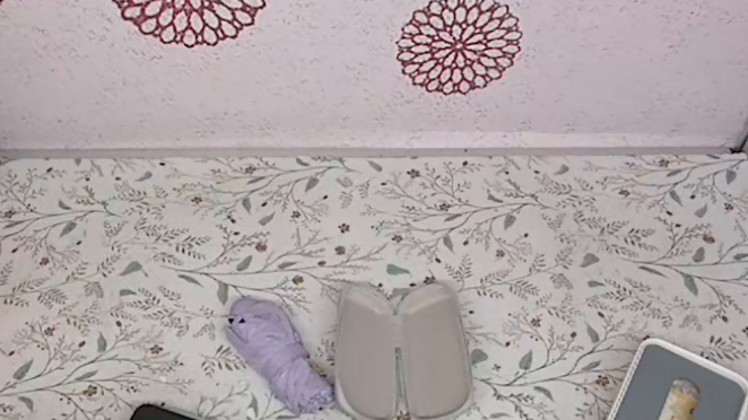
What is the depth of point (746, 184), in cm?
121.3
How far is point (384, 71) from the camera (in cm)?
118.5
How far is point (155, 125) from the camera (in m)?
1.248
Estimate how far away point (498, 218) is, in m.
1.170
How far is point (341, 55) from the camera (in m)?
1.160
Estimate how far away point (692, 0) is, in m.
1.096
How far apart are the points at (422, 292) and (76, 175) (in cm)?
53.1
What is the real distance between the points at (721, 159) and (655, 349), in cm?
43.0
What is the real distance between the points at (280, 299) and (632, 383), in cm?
43.0
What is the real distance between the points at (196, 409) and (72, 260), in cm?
28.6
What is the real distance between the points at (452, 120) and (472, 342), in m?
0.373
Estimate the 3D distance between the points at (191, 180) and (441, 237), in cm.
36.7
